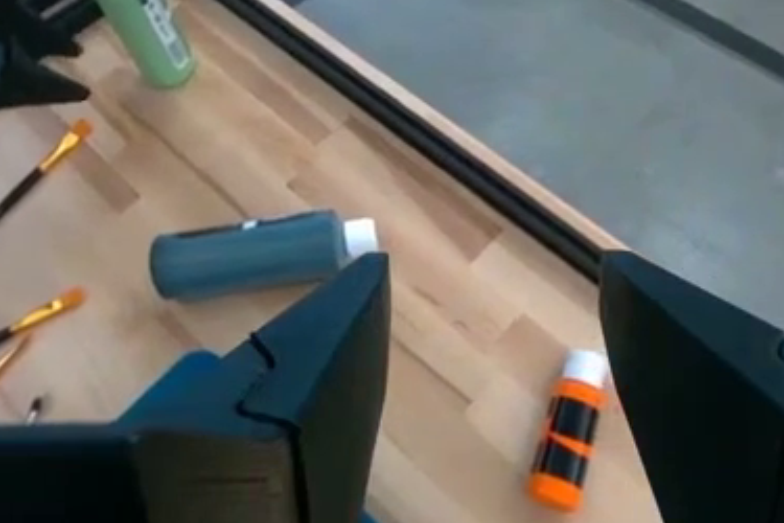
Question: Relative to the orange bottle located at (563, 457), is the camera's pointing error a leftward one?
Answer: yes

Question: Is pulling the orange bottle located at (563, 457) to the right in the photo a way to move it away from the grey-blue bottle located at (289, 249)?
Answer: yes

